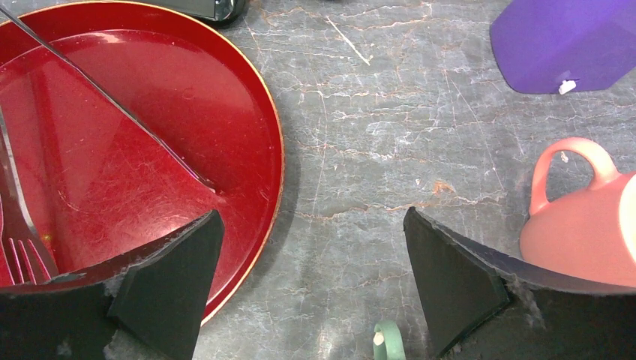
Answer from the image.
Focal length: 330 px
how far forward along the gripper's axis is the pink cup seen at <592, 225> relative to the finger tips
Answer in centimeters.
2.0
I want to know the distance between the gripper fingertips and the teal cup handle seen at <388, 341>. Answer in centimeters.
10.6
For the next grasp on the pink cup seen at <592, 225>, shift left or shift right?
right
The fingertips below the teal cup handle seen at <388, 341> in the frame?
no
